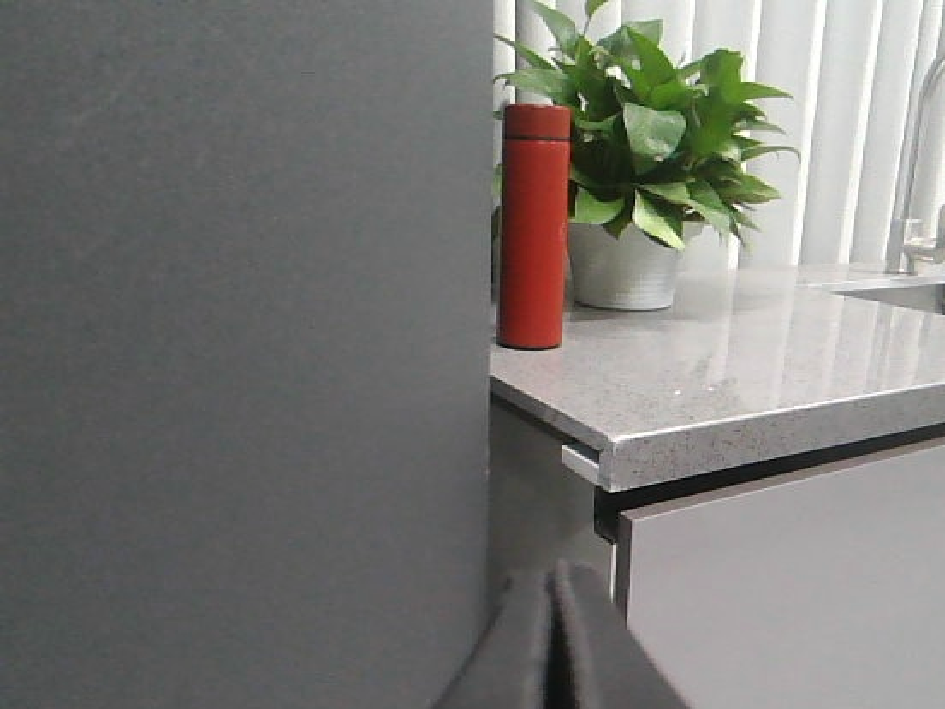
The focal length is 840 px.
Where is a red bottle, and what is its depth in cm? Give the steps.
Pixel: (534, 129)
Endpoints: (502, 226), (565, 227)
Size in pixels = sqrt((565 - 502)^2 + (227 - 226)^2) = 63 px
Actual size: about 6.6 cm
Depth = focal length * actual size / size in pixels = 840 * 6.6 / 63 = 88.0 cm
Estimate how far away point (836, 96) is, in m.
1.538
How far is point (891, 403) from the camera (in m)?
0.824
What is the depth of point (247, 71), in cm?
36.4
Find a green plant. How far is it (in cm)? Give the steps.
Pixel: (663, 144)
Endpoints: (596, 223), (662, 52)
Size in pixels = sqrt((662 - 596)^2 + (223 - 52)^2) = 183 px
Actual size: about 22.2 cm
Depth = focal length * actual size / size in pixels = 840 * 22.2 / 183 = 101.9 cm
